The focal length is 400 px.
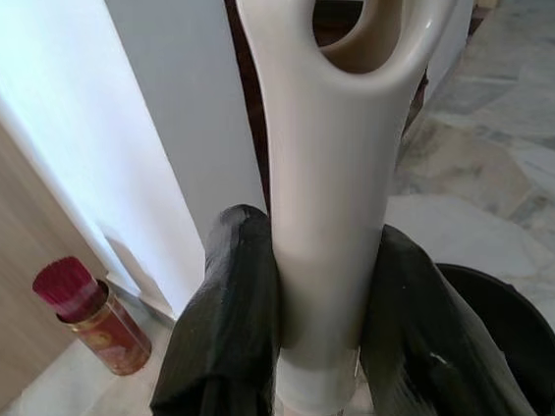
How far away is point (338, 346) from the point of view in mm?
84

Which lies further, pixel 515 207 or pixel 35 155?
pixel 515 207

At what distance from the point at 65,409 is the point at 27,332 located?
0.189m

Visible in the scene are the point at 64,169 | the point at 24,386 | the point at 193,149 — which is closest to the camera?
the point at 193,149

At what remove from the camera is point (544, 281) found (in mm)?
936

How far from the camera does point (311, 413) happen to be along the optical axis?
0.103 m

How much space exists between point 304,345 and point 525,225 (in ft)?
3.900

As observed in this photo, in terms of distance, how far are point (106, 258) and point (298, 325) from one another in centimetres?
95.2

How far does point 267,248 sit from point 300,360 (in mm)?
30

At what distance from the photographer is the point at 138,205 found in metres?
0.617

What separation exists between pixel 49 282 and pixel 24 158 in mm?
245

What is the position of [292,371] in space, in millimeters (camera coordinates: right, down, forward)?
(3, 38, 92)

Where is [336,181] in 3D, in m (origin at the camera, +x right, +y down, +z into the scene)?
(0.009, -0.004, 0.062)

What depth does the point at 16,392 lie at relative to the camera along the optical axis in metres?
0.902

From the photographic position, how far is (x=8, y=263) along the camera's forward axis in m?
0.815

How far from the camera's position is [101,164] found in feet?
1.948

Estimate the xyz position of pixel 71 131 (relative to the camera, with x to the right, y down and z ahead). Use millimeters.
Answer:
(-298, -110, 582)

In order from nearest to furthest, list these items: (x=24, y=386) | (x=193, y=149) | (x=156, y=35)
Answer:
(x=156, y=35), (x=193, y=149), (x=24, y=386)

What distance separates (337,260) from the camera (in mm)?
70

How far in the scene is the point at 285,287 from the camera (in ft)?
0.250

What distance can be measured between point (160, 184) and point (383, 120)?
1.630ft

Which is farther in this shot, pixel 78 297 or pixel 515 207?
pixel 515 207

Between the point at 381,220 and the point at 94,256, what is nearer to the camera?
the point at 381,220
